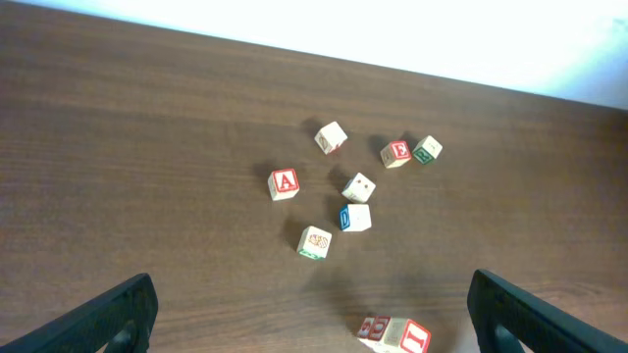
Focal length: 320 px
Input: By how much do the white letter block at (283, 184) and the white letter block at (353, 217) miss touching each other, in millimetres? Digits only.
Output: 67
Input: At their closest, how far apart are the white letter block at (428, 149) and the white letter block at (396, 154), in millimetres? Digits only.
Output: 29
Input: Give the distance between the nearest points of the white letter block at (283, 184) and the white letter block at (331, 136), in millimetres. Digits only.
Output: 72
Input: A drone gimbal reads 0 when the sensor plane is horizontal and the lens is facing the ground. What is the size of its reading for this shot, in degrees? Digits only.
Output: 30
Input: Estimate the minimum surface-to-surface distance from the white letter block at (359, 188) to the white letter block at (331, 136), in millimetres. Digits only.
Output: 49
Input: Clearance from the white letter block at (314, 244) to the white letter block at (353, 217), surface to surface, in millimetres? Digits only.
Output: 30
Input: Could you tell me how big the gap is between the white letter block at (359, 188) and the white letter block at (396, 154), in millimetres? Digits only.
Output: 62
